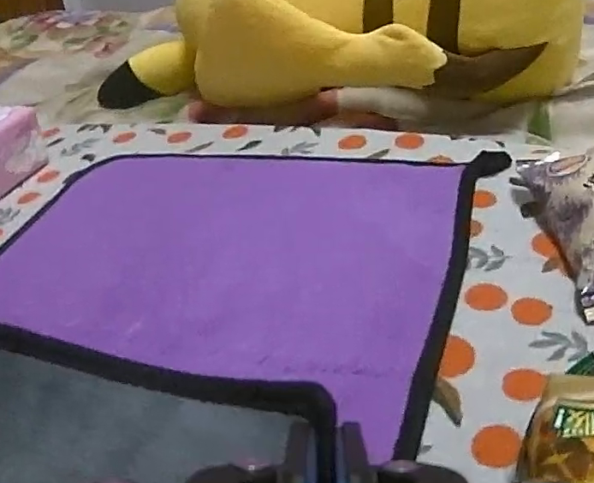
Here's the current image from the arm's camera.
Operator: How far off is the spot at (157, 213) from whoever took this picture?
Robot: 406 millimeters
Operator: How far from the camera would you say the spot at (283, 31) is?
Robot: 466 millimeters
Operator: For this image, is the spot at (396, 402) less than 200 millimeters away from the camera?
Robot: no
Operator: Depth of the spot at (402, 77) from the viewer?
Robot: 483 millimeters
